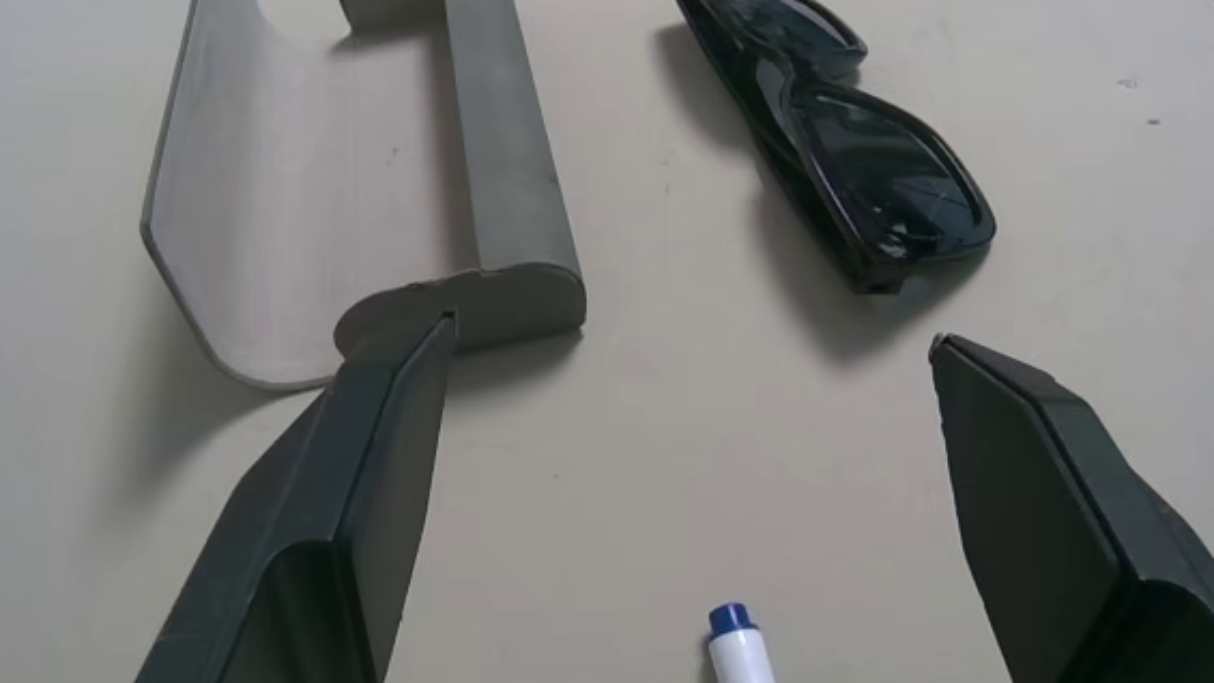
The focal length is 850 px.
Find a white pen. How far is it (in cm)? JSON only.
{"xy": [735, 656], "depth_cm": 15.3}
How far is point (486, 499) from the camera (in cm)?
18.1
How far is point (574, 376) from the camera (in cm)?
19.9
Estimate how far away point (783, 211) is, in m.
0.229
